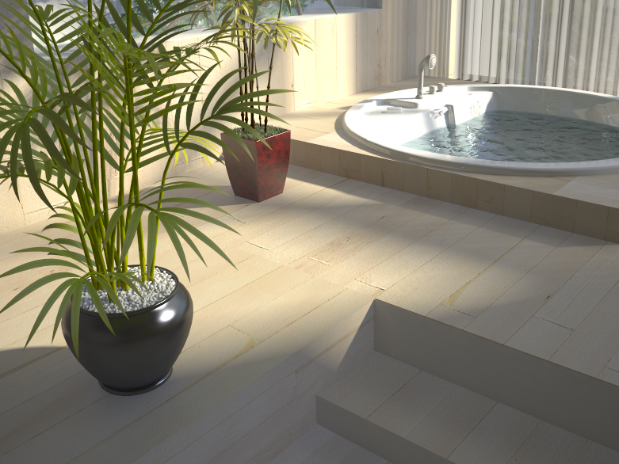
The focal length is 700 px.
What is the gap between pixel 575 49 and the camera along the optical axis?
4273 mm

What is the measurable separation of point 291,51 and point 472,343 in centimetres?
213

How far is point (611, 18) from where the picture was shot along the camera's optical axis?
13.4 feet

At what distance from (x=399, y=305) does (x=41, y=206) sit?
1477 millimetres

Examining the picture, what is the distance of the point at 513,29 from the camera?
4456 millimetres

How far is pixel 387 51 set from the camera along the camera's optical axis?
4.21 meters

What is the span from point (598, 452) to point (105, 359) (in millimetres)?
1167

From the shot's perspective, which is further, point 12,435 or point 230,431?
point 230,431

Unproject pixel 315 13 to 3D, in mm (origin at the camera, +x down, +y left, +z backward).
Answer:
(-1171, -29, -3685)

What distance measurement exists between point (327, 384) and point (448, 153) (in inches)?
64.8

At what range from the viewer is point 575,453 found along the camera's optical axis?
170cm

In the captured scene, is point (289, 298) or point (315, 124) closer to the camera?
point (289, 298)

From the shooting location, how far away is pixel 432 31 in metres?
4.54

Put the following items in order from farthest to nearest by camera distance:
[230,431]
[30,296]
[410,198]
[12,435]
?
[410,198] → [30,296] → [230,431] → [12,435]

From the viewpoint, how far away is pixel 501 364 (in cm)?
184

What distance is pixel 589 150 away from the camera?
327 cm

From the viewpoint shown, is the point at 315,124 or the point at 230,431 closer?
the point at 230,431

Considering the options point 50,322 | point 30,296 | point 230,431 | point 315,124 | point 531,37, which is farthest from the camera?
point 531,37

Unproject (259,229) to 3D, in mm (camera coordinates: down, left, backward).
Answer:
(-11, 181, -2556)

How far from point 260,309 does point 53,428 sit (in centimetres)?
65

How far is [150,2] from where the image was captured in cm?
288

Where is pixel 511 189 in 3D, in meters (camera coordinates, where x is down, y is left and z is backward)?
(-0.16, -0.74, -2.55)

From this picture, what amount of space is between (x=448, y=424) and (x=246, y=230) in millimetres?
1054
